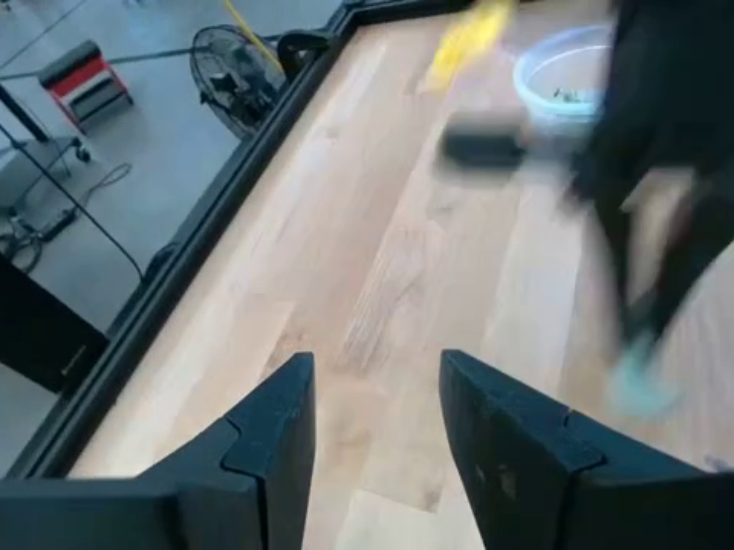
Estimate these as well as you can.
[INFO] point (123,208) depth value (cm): 217.3
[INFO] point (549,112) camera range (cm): 36.0
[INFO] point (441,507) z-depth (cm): 25.9
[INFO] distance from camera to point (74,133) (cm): 275.6
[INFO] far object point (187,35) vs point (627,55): point (187,35)
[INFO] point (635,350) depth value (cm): 22.9
